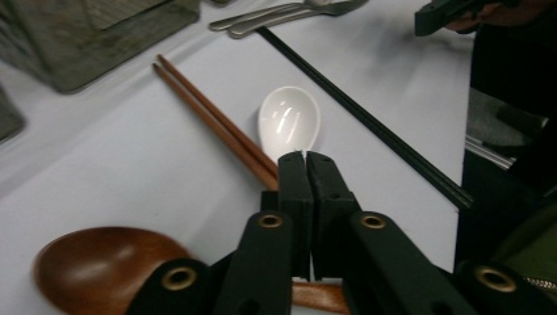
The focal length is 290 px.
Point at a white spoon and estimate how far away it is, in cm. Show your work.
Location: (289, 121)
Opposite edges: (258, 133), (318, 109)
Apparent size = sqrt((318 - 258)^2 + (133 - 109)^2) = 65 px
Actual size ≈ 4.7 cm
Depth = focal length * actual size / apparent size = 290 * 4.7 / 65 = 21.0 cm
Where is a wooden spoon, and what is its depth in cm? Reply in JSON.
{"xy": [99, 261], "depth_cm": 12.5}
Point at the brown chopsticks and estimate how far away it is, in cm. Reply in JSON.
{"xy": [210, 121], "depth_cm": 19.2}
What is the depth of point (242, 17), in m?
0.28
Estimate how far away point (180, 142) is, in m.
0.19
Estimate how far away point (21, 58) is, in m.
0.18
